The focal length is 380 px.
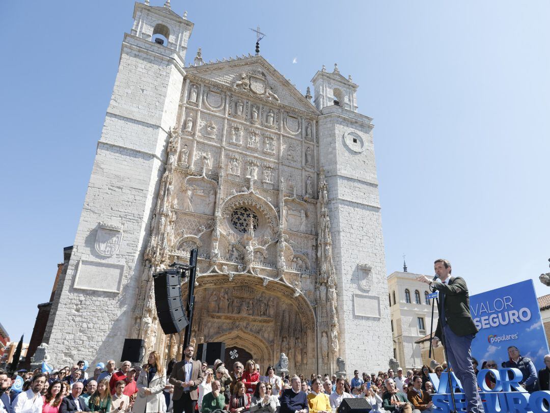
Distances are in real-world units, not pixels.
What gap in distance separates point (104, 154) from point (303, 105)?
391 inches

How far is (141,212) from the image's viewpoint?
13102 millimetres

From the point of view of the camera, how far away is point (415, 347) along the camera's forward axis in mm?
25750

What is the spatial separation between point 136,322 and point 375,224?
415 inches

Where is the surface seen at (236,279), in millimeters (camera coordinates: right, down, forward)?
(-1425, 2683, 14062)

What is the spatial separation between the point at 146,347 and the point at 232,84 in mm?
11825

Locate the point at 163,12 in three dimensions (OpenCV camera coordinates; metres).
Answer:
(-4.89, -8.51, 16.91)

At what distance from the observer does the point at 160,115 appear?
48.7 feet

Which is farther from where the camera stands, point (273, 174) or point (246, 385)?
point (273, 174)

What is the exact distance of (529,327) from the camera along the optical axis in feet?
25.9

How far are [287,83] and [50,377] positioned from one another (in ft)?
51.6

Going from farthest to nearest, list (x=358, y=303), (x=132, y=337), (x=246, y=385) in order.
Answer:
(x=358, y=303)
(x=132, y=337)
(x=246, y=385)

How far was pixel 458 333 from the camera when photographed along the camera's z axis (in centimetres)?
369

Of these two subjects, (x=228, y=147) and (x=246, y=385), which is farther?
(x=228, y=147)

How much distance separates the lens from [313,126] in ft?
62.1

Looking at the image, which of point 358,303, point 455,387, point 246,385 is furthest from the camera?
point 358,303

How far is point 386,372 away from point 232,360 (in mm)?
5725

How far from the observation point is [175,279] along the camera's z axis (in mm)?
7598

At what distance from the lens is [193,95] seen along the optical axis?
16688 mm

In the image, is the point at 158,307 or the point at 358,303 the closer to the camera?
the point at 158,307

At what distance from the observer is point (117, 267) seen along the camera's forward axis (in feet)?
39.9

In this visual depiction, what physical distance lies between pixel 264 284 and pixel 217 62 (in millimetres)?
10375

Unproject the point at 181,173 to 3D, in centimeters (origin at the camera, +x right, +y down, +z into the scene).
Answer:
(-360, -126, 1483)
